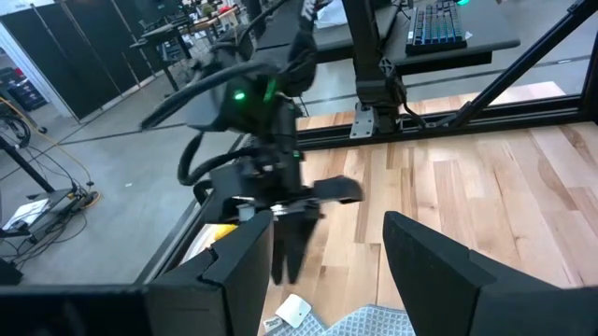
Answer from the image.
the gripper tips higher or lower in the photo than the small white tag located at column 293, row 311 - higher
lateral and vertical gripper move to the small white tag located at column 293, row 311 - left 21 mm / down 262 mm
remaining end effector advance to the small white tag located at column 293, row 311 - 221 mm
